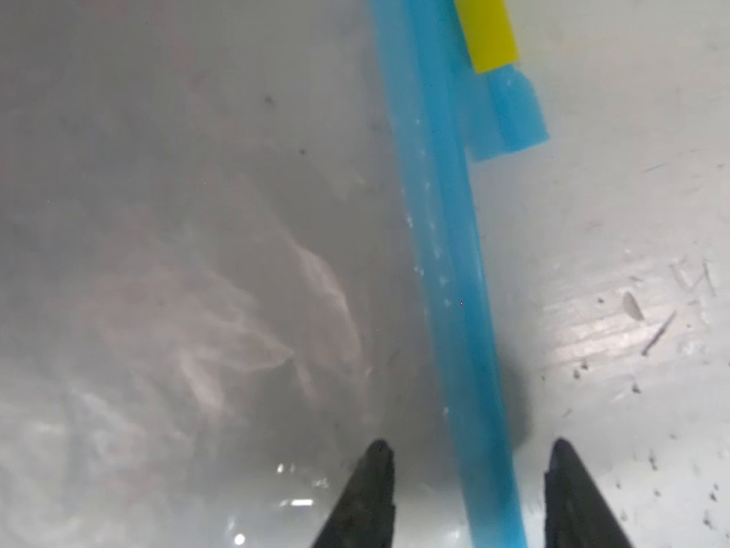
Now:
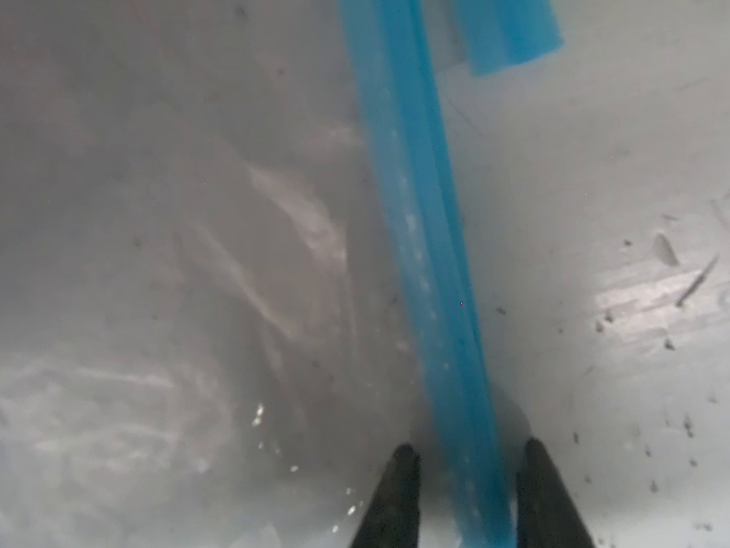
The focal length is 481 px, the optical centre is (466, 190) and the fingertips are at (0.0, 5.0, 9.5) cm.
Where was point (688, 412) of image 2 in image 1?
[652, 447]
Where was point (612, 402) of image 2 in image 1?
[587, 440]
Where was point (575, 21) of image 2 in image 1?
[559, 117]
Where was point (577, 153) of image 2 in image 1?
[559, 225]
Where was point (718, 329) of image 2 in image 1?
[676, 374]
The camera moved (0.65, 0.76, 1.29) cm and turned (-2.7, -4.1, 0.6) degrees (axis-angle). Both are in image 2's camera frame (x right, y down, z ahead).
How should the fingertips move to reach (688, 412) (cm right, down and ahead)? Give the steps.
Same point in image 1: (652, 447)
Lens distortion: small, but non-square pixels can throw off triangulation
Depth by eye ≈ 9.4 cm
Right of the camera ≈ 4.3 cm
Down from the camera ≈ 4.0 cm
Offset = (right, down, depth) − fingertips = (4.3, 4.0, 9.4) − (0.0, 5.0, 9.5) = (4.3, -1.0, -0.1) cm
Would closing now pinch that exact spot? maybe
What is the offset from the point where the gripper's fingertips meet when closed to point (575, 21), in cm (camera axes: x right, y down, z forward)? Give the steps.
Same point in image 1: (559, 117)
Lens distortion: small, but non-square pixels can throw off triangulation
Depth by eye ≈ 7.9 cm
Right of the camera ≈ 1.8 cm
Down from the camera ≈ -2.6 cm
Offset = (right, down, depth) − fingertips = (1.8, -2.6, 7.9) − (0.0, 5.0, 9.5) = (1.8, -7.6, -1.6) cm
Would closing now pinch that exact spot? no
